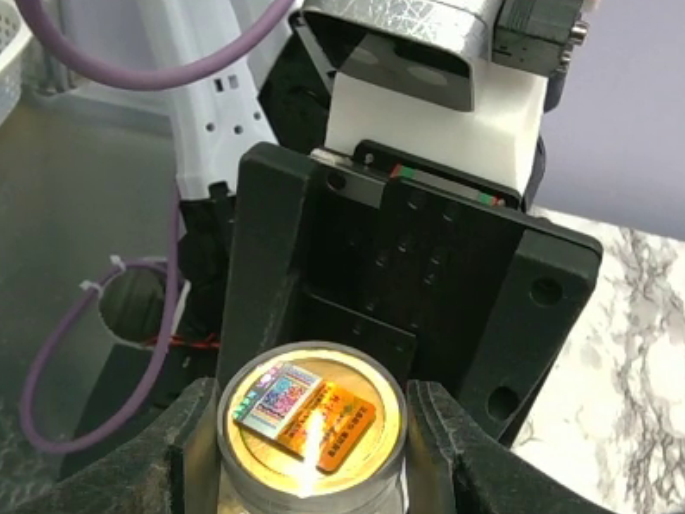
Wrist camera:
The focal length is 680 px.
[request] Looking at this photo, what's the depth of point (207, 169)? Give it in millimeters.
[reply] Point (207, 169) sits about 436 millimeters away.
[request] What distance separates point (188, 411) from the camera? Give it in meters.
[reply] The depth is 0.118 meters.
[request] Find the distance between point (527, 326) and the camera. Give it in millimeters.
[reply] 174 millimeters or so.
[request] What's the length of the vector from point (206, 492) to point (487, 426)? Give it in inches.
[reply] The distance is about 3.7 inches.
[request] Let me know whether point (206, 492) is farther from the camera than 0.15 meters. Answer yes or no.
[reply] no
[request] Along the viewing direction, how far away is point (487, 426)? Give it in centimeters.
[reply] I'd estimate 18.0 centimeters.
